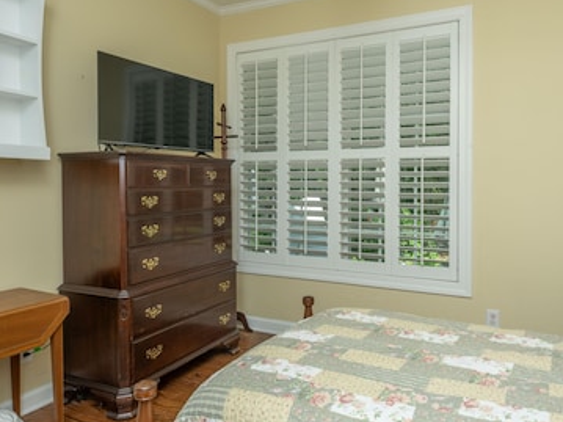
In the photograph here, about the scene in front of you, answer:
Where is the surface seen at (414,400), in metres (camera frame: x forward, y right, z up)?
(1.25, 0.37, -0.52)

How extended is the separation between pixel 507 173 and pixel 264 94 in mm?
1952

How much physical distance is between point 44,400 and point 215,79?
2.61 meters

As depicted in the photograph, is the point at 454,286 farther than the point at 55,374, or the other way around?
the point at 454,286

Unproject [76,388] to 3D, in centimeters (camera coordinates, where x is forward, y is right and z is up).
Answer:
(271, -115, -99)

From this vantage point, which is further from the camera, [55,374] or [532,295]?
[532,295]

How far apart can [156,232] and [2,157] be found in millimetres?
833

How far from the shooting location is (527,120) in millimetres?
2824

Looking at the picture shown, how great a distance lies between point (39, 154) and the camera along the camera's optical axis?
2.43 metres

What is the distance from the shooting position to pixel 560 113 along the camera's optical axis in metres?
2.73

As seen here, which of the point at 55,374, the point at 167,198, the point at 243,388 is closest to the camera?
the point at 243,388

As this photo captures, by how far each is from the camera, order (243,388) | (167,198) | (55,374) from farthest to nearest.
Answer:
(167,198)
(55,374)
(243,388)

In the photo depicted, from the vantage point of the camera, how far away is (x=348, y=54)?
11.1 feet

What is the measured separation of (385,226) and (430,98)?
3.12 ft

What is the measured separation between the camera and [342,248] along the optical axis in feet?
11.4

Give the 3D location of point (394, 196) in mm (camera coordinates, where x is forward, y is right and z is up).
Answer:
(3261, 815, 103)

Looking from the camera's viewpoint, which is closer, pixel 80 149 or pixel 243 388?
pixel 243 388

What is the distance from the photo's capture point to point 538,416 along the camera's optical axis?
3.78 feet

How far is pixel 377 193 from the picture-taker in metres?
3.31

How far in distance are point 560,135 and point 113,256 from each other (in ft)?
8.91

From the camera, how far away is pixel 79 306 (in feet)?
8.71

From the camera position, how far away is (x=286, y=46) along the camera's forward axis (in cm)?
365

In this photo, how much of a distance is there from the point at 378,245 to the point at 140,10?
91.7 inches
